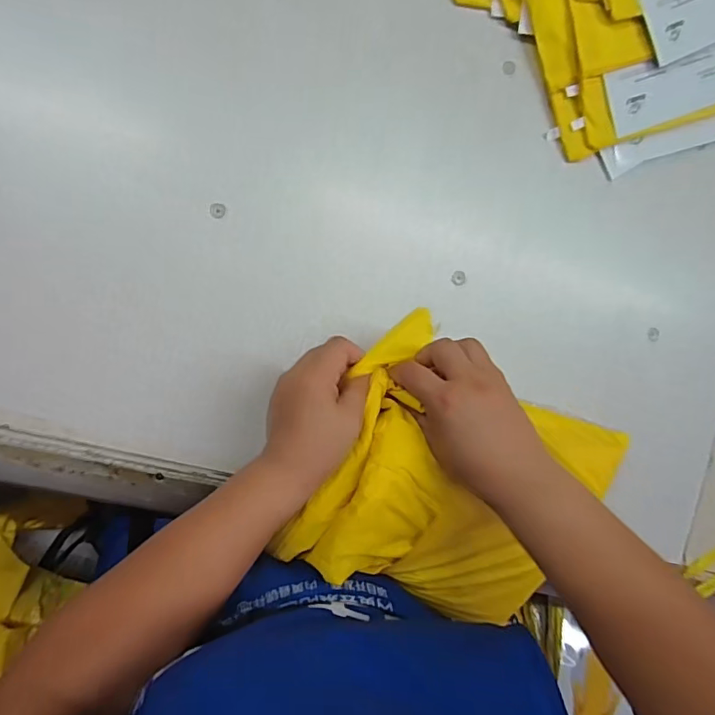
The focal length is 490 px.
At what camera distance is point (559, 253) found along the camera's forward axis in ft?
1.825

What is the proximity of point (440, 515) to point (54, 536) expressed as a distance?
112.8 centimetres

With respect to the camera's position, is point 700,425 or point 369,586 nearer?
point 369,586

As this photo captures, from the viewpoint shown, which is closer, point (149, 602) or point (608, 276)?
point (149, 602)

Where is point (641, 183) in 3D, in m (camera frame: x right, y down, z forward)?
(0.305, -0.189, 0.573)

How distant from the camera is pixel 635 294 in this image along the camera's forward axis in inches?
23.04

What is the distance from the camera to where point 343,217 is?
48.1 cm

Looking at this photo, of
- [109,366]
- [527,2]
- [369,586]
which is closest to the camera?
[369,586]

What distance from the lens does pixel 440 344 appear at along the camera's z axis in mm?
393

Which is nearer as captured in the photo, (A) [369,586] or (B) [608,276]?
(A) [369,586]

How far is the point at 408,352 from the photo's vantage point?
41.7cm

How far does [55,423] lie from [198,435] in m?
0.128

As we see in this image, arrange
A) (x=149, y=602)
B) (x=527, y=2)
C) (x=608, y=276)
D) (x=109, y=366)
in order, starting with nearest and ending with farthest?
(x=149, y=602), (x=109, y=366), (x=527, y=2), (x=608, y=276)

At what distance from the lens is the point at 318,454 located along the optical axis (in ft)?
1.140

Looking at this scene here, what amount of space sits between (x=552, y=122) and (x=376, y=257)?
23.3 cm

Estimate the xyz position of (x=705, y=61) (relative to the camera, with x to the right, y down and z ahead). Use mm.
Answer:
(356, -308, 555)

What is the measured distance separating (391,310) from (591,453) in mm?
236

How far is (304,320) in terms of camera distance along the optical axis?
472 mm

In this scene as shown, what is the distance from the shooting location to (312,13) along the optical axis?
471 mm

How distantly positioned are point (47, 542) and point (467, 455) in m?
1.198

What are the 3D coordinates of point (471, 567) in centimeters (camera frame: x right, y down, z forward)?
(10.0, 19.1, 45.6)

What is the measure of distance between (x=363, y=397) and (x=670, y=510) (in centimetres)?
44.7

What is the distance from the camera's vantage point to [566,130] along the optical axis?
1.748 feet
